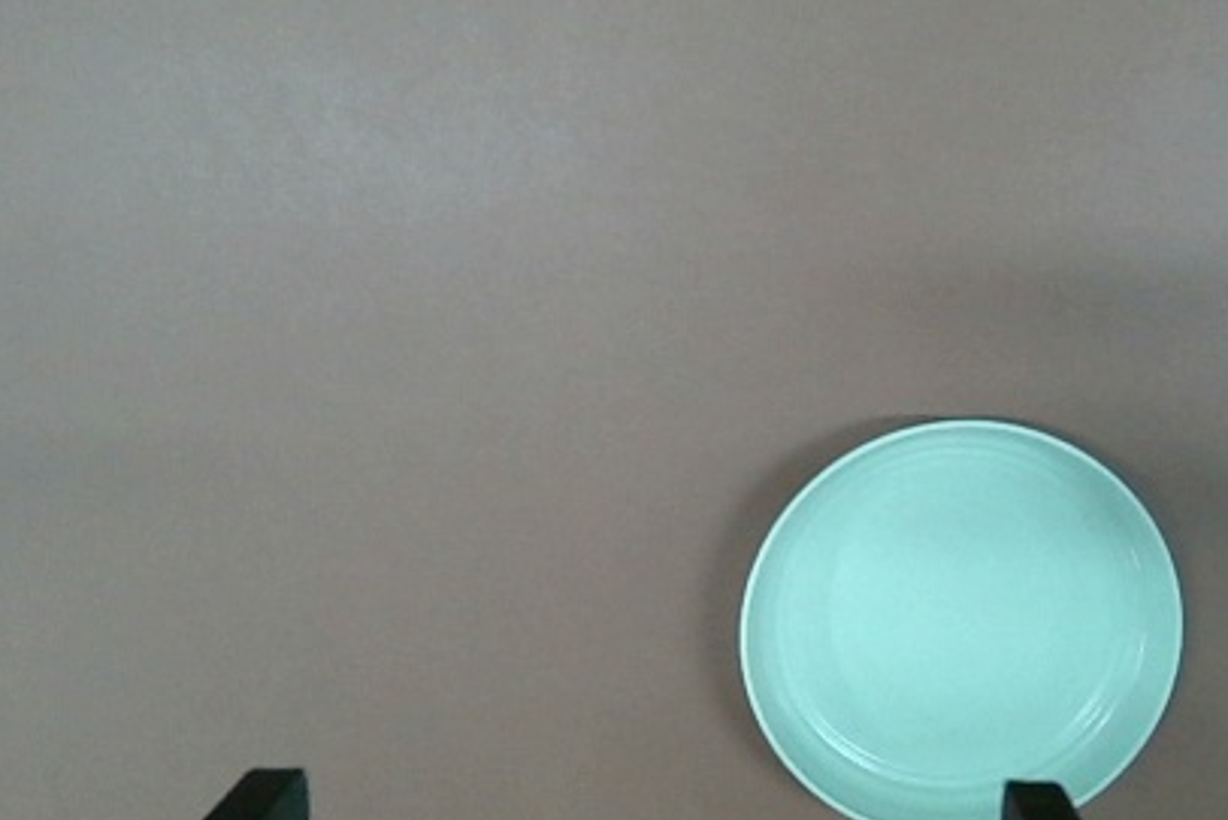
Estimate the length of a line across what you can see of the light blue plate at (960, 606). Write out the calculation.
Real size ~ 20.0 cm
Edge pixels: (754, 710), (1164, 546)
Size in the image = sqrt((1164 - 754)**2 + (710 - 546)**2) = 442 px
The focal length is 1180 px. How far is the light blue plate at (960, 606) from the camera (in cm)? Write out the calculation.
Distance from the camera = focal length * real size / size in the image = 1180 * 20.0 / 442 = 53.4 cm
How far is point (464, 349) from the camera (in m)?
0.537
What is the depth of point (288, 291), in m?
0.534
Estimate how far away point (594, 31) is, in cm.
51.4
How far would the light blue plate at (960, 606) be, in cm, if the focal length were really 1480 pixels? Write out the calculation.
Distance from the camera = focal length * real size / size in the image = 1480 * 20.0 / 442 = 67.0 cm
